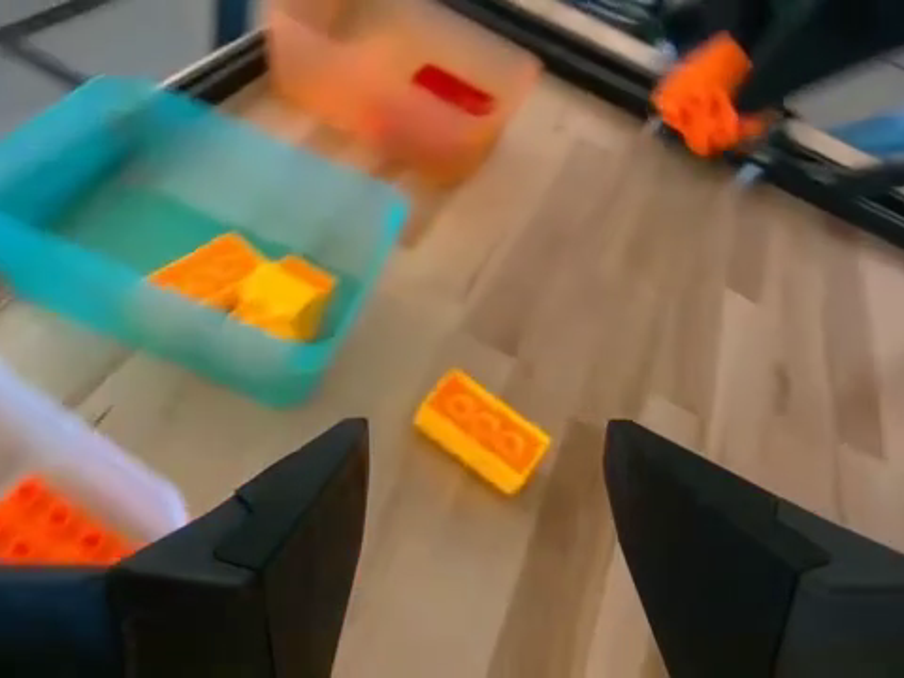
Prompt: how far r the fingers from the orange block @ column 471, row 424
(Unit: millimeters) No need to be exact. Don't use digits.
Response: Two hundred eleven millimetres.

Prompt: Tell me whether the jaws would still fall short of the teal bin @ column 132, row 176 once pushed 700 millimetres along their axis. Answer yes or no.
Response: No.

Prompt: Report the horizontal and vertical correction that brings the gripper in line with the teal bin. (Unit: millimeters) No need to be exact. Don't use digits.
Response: Two hundred two millimetres to the left / twenty-six millimetres up.

